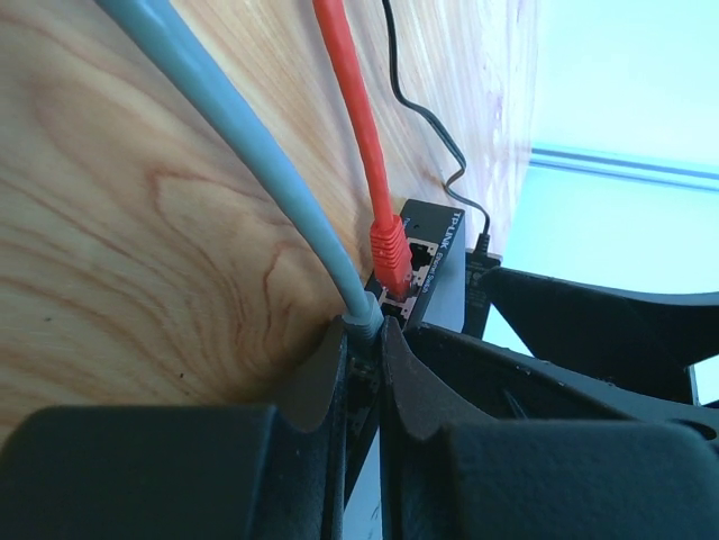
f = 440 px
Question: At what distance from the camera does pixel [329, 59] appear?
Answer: 108 millimetres

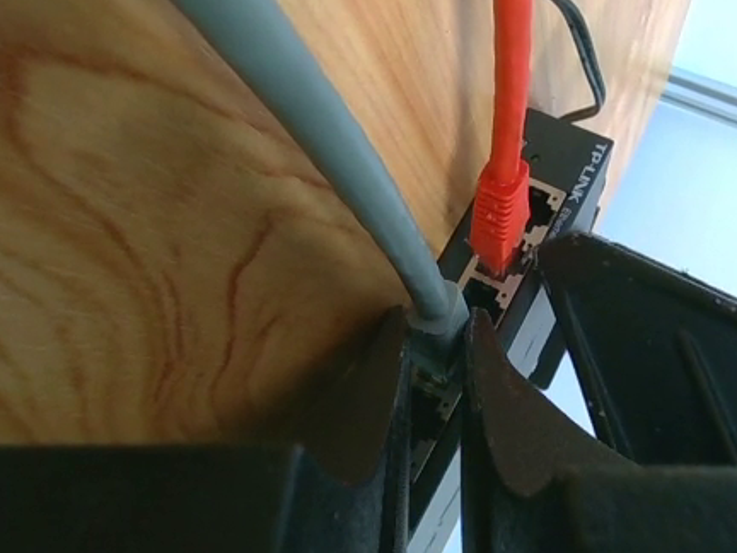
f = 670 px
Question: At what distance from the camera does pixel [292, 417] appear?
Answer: 89 millimetres

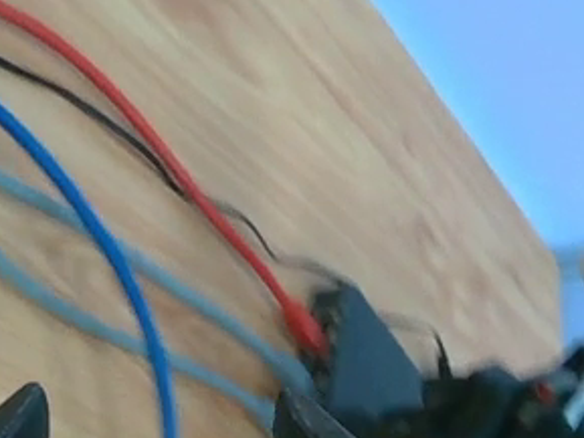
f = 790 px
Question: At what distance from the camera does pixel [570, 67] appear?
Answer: 702 millimetres

